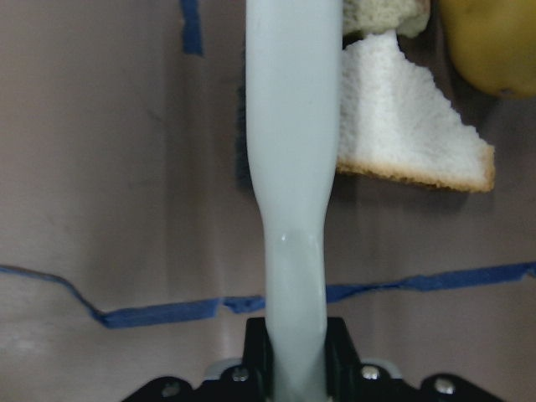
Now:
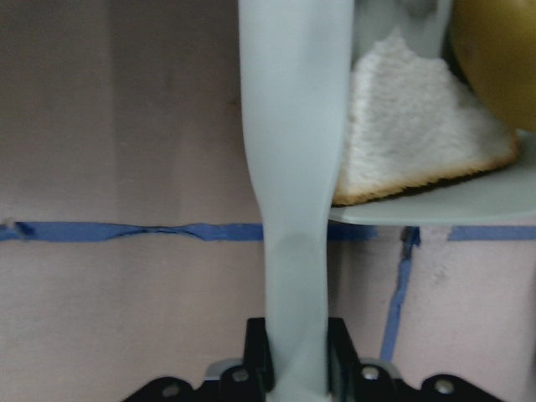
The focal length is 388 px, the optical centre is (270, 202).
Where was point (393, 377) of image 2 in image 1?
on the gripper
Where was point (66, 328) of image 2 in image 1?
hidden
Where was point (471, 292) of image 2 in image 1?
out of view
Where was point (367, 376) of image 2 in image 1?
on the gripper
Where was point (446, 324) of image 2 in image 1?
out of view
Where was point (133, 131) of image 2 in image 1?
hidden
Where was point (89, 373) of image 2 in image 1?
out of view
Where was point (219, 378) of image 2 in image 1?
on the gripper
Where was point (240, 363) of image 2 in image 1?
on the gripper
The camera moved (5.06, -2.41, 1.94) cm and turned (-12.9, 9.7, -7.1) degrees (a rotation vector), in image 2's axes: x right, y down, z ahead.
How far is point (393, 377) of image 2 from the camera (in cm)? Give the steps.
In image 1: it moves with the camera, so can't triangulate
Depth ≈ 11.4 cm
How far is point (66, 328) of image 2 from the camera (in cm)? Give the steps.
In image 1: hidden, so can't triangulate
Depth ≈ 19.5 cm
